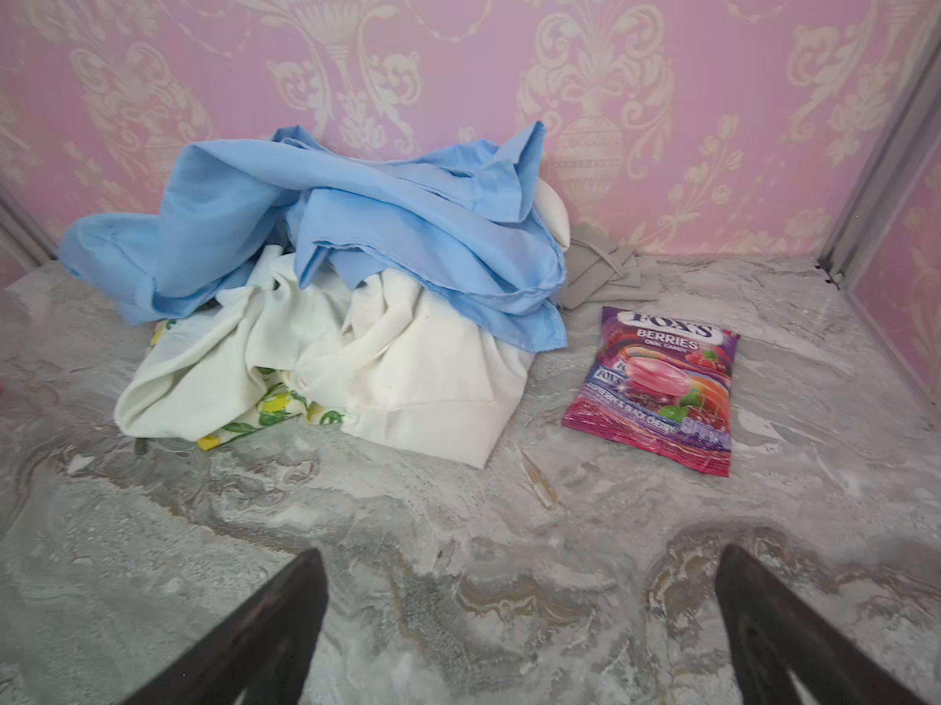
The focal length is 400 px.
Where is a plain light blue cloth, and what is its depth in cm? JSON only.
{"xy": [438, 216], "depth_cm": 33.9}
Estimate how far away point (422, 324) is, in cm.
30.3
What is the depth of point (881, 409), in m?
0.33
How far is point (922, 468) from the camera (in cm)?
29.5
